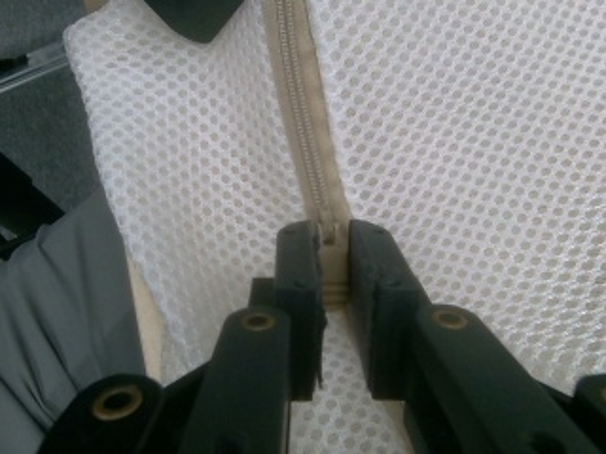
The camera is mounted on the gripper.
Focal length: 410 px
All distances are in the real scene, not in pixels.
point-to-point distance the spot at pixel (50, 299)–the spot at pixel (436, 214) = 0.206m
the zipper tape @ (309, 142) depth value = 0.107m
viewer distance to the spot at pixel (436, 214) = 0.109m
the spot at pixel (534, 356) z distance from camera = 0.096m
